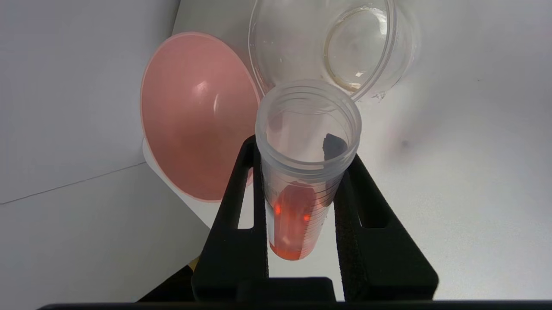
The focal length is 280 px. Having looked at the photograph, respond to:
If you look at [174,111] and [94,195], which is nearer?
[174,111]

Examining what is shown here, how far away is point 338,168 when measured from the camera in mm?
93

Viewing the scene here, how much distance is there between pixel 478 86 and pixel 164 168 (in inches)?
10.98

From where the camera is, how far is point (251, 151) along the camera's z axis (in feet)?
0.385

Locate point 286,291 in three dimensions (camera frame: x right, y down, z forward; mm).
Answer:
(3, 30, 61)

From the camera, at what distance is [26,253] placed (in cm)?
35.3

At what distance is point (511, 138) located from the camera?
7.59 inches

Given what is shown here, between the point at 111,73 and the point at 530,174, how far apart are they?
0.393 metres

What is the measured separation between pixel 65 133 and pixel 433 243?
15.40 inches

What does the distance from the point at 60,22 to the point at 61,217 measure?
25.6 centimetres

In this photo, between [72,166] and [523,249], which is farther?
[72,166]

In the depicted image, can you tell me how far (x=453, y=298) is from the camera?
9.40 inches

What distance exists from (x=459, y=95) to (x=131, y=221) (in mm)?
514

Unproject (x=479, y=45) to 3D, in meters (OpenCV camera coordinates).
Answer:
(0.142, -0.074, 0.190)

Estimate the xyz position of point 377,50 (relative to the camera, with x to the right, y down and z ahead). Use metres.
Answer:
(0.084, -0.082, 0.222)

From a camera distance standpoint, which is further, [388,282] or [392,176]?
[392,176]

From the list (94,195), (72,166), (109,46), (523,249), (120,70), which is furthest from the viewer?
(94,195)

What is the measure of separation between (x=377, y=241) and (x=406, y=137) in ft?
0.587

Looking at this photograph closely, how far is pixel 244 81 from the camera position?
0.284 metres

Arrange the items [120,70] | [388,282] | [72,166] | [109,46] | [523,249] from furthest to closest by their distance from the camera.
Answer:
[72,166], [120,70], [109,46], [523,249], [388,282]

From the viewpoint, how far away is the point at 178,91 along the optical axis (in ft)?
0.955

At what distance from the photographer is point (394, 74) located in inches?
8.68

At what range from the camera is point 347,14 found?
227 mm
